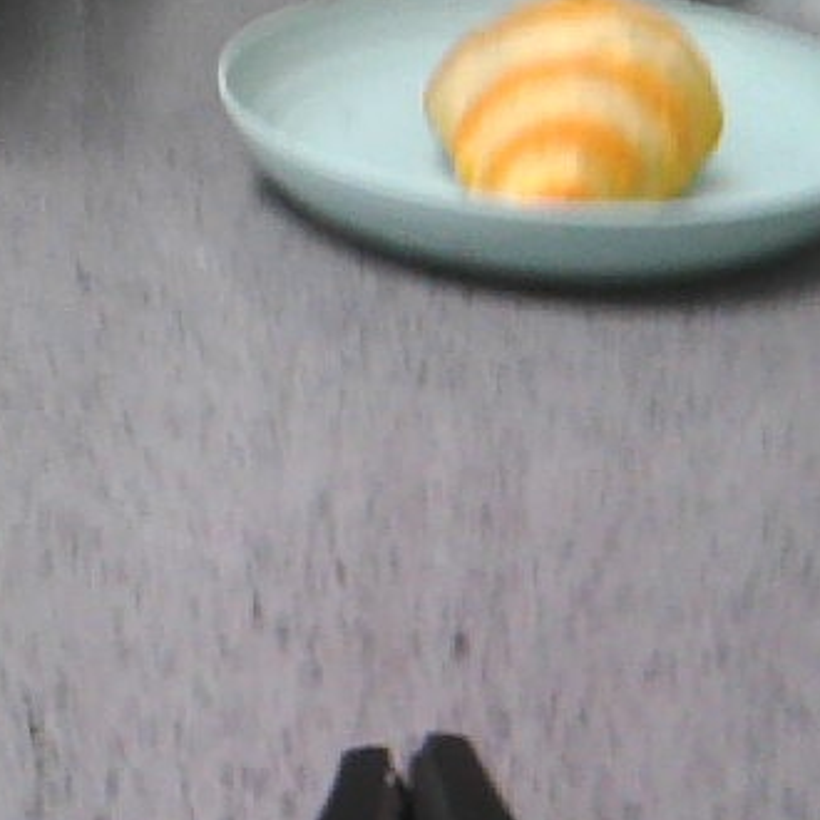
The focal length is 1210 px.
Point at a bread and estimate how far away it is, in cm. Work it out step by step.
Location: (577, 100)
Opposite edges: (426, 94), (716, 94)
Size in pixels = 716 - 426 = 290 px
Physical size: about 8.3 cm
Distance = focal length * physical size / size in pixels = 1210 * 8.3 / 290 = 34.6 cm
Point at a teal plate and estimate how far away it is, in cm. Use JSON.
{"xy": [321, 80], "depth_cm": 41.5}
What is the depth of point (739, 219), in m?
0.297
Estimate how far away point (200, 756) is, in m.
0.185
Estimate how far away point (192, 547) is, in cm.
22.6
